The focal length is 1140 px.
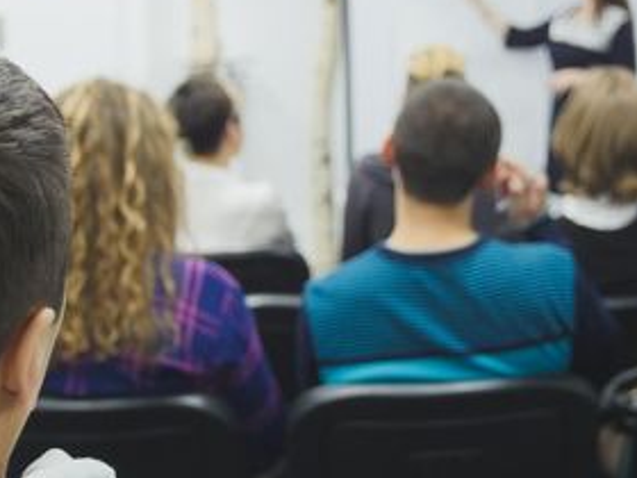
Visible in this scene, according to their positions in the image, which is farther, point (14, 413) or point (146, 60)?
point (146, 60)

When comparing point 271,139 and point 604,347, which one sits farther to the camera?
point 271,139

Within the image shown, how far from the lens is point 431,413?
5.84 feet

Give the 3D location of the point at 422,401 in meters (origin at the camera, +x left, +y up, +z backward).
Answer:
(-0.16, -0.25, -1.76)

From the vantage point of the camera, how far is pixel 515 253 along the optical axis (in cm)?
201

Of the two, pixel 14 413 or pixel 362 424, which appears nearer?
pixel 14 413

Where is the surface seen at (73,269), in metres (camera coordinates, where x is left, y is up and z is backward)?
(0.40, -0.05, -1.92)

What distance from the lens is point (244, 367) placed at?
205 cm

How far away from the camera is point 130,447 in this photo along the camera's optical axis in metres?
1.80

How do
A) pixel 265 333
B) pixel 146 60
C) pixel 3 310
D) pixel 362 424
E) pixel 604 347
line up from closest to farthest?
pixel 3 310 < pixel 362 424 < pixel 604 347 < pixel 265 333 < pixel 146 60

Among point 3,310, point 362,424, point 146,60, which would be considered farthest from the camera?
point 146,60

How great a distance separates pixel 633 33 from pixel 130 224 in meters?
3.88

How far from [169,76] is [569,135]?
2.71 metres

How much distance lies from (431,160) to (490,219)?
0.98 meters

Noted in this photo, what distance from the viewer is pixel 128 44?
494 centimetres

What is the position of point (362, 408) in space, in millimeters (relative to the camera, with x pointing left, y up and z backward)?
(-70, -262, -1778)

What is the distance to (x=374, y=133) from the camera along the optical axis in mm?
5186

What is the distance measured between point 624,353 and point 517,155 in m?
2.92

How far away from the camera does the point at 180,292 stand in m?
1.97

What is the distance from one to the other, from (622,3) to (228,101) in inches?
105

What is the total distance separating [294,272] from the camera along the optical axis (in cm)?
294

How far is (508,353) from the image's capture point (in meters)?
2.00

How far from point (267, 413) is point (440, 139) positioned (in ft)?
1.95
